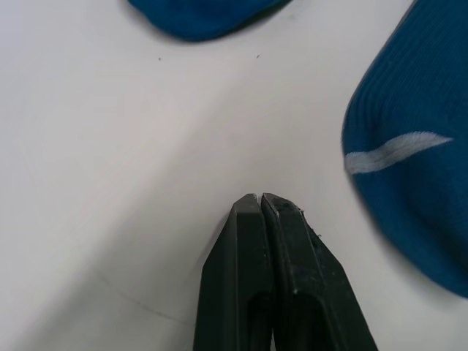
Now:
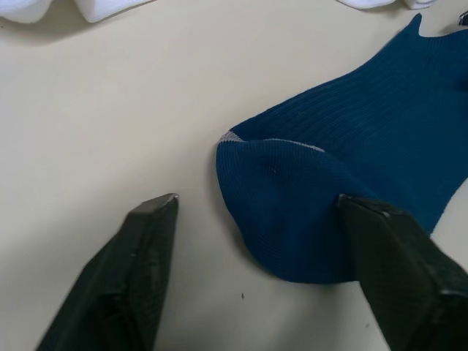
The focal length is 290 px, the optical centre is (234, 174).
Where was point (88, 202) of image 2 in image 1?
[41, 49]
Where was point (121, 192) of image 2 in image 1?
[63, 38]
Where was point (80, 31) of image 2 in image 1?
out of view
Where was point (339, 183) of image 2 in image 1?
out of view
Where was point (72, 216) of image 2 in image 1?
[32, 59]
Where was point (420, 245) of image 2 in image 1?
on the gripper
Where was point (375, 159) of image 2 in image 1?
out of view
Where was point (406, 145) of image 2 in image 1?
out of view
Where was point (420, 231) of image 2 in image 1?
on the gripper
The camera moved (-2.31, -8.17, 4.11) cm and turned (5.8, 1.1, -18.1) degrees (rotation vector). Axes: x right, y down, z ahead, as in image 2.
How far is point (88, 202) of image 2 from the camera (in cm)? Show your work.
Match in image 1: (41, 49)
Lens distortion: small
Corrected for the turn = (41, 49) rotated by (-5.8, -1.1, 18.1) degrees = (85, 29)
Parallax in y = 29 - 202 = -173 px
Pixels from centre = 29 - 174 = -145 px
Depth = (focal length * move down - pixels from centre * move ahead) / parallax = (290 * (-8.17) - (-145) * 4.11) / (-173) = (-2369.3 - (-595.95)) / (-173) = -1773.35 / (-173) = 10.3 cm
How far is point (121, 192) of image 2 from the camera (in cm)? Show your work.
Match in image 1: (63, 38)
Lens distortion: small
Corrected for the turn = (63, 38) rotated by (-5.8, -1.1, 18.1) degrees = (109, 26)
Parallax in y = 26 - 192 = -166 px
Pixels from centre = 26 - 174 = -148 px
Depth = (focal length * move down - pixels from centre * move ahead) / parallax = (290 * (-8.17) - (-148) * 4.11) / (-166) = (-2369.3 - (-608.28)) / (-166) = -1761.02 / (-166) = 10.6 cm
